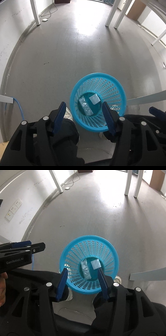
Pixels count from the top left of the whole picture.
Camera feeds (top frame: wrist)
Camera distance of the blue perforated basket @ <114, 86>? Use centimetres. 37.4 cm
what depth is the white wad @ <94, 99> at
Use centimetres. 53.9 cm
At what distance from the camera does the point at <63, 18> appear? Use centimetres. 82.6 cm
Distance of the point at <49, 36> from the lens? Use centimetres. 68.7 cm
